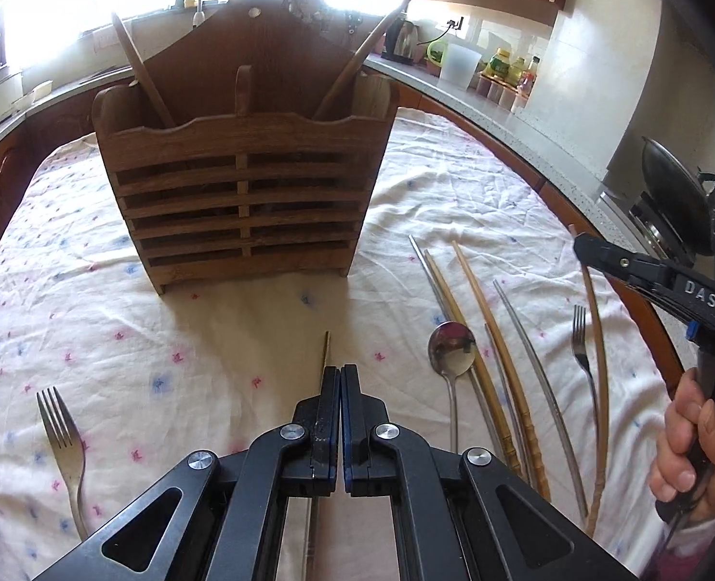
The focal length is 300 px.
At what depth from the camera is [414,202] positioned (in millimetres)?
307

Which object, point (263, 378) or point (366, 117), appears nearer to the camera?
point (366, 117)

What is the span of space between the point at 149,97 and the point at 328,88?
112 millimetres

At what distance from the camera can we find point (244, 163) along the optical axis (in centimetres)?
12.8

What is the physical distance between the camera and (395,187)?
12.44 inches

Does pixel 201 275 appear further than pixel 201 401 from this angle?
Yes

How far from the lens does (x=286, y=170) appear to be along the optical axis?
14.0cm

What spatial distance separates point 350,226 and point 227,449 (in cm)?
14.9

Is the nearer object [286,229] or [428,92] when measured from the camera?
[286,229]

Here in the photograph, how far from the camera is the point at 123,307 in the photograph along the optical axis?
158mm

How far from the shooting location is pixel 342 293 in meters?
0.207

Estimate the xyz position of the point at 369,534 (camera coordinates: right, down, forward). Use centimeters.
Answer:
(0.9, 12.3, 11.3)

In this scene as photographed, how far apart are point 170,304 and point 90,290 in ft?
0.253

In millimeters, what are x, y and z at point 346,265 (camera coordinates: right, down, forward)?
(-8, -18, 213)

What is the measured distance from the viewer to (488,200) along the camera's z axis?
35.5 centimetres

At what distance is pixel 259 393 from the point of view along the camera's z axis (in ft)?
0.493

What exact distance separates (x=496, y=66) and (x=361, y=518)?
1398 mm

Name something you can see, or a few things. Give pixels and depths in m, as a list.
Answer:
- spoon (452,351): 0.177 m
- thin chopstick (326,348): 0.177 m
- cloth-covered worktop (471,184): 0.374 m
- fork (580,339): 0.233 m
- wooden utensil holder (242,194): 0.141 m
